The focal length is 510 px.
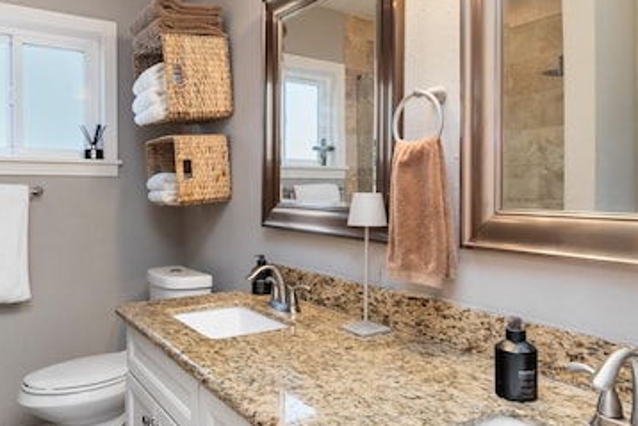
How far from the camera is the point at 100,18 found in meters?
2.45

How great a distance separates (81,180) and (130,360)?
1152 millimetres

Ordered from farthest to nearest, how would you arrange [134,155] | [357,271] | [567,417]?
[134,155], [357,271], [567,417]

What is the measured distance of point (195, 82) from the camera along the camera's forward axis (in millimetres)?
2077

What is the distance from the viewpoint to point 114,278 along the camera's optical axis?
254cm

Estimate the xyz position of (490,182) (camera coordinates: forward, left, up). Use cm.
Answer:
(116, -39, 7)

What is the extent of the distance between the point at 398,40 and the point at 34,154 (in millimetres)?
1874

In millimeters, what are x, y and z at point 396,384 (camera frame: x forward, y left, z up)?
(1015, -149, -331)

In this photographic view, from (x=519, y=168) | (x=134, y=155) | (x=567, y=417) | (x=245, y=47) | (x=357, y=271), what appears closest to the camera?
(x=567, y=417)

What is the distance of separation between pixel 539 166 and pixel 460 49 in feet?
1.11

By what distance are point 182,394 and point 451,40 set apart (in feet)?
3.57

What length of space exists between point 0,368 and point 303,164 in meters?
1.70

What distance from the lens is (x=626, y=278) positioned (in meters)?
0.95

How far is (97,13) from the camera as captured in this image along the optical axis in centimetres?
244

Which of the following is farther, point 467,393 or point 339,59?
point 339,59

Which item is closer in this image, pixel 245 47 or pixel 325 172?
pixel 325 172

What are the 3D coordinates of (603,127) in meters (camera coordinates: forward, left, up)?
(0.99, -0.54, 0.17)

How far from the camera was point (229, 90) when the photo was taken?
2166 millimetres

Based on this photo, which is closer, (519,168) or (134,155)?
(519,168)

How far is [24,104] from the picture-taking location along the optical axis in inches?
93.6

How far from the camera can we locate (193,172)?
7.01 feet

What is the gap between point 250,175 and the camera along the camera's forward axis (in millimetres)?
2100

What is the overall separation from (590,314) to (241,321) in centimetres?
108
